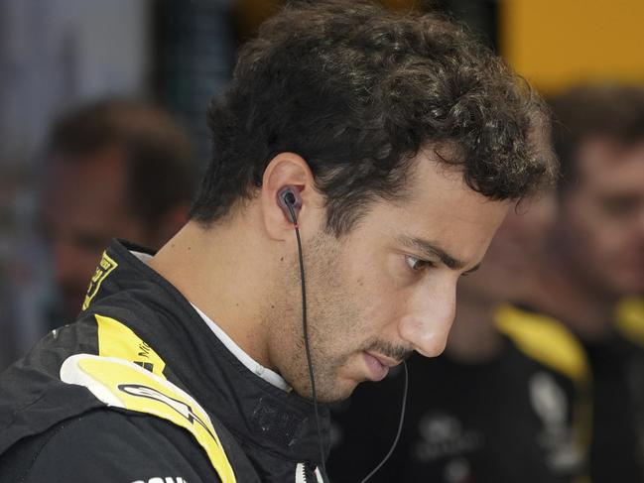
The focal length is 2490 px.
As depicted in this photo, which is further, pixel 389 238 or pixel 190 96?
pixel 190 96

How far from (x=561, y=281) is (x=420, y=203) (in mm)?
6203

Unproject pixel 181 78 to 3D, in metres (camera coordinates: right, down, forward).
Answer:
(-0.57, -0.66, 10.02)

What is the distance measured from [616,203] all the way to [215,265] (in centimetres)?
603

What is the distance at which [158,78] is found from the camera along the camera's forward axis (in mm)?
9992

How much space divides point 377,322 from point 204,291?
30 centimetres

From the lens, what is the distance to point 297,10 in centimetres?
468

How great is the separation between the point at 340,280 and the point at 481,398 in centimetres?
405

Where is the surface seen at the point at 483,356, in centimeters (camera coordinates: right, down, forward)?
(54, 38, 827)

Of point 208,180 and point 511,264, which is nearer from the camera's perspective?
point 208,180

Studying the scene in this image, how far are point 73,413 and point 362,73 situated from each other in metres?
0.99

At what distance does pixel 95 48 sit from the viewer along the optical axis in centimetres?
938

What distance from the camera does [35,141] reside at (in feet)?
29.6

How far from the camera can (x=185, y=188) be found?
7965 mm

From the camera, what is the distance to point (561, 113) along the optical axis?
33.5 ft

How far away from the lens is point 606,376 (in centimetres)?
992

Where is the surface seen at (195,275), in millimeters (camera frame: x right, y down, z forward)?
(-208, 56, 4102)

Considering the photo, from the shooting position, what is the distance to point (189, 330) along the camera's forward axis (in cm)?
390

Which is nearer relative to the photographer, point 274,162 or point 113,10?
point 274,162

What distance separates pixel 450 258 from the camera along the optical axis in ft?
13.7

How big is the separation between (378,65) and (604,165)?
6.00 meters
